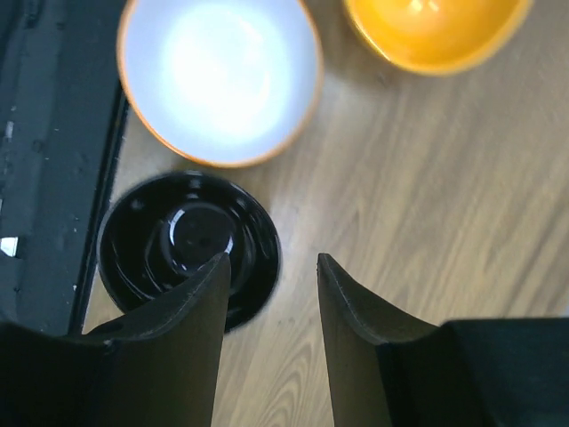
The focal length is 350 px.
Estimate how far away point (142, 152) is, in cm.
25.4
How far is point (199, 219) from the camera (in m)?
0.26
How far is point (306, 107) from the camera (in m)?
0.21
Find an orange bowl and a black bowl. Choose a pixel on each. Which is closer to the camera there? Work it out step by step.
Orange bowl: at (436, 37), depth ≈ 22.3 cm
Black bowl: at (179, 218), depth ≈ 25.6 cm
Compare the depths: 22.3 < 25.6
Closer: orange bowl
